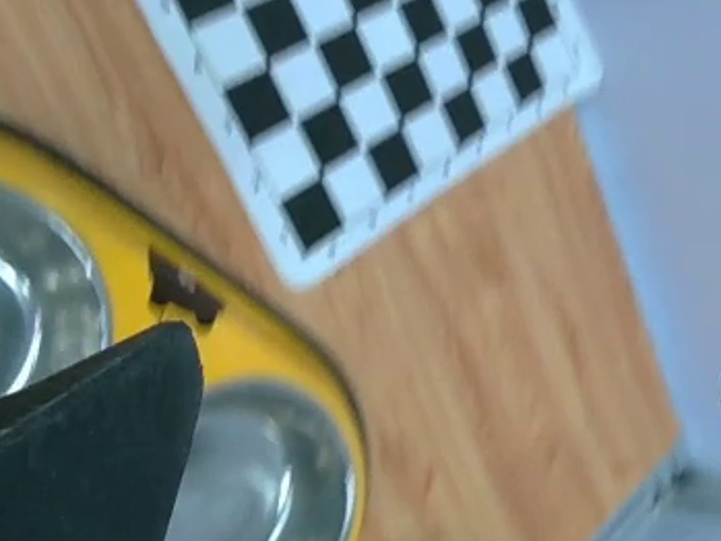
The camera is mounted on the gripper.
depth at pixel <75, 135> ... 0.48m
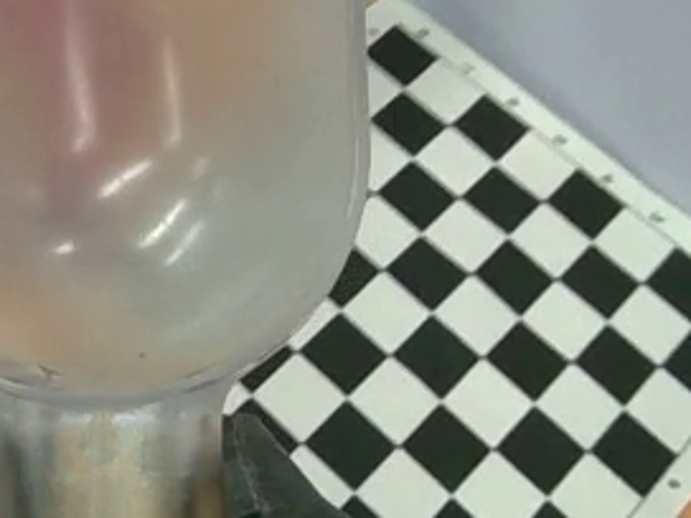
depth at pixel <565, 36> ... 0.68m
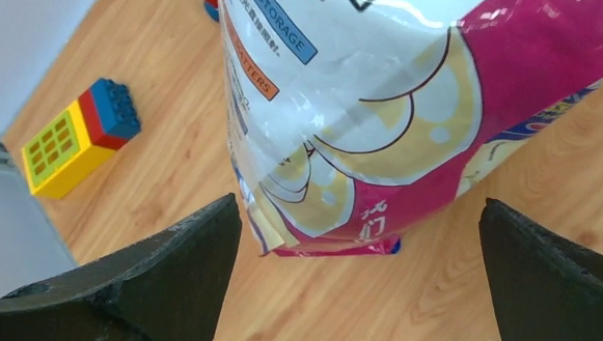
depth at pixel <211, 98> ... 0.46m
